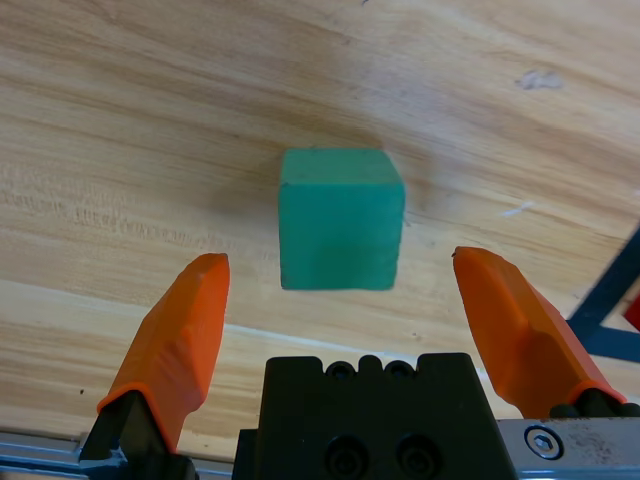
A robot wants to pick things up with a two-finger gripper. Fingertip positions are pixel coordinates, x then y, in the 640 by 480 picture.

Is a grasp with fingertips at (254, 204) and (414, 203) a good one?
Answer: Yes

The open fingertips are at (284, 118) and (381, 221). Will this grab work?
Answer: No

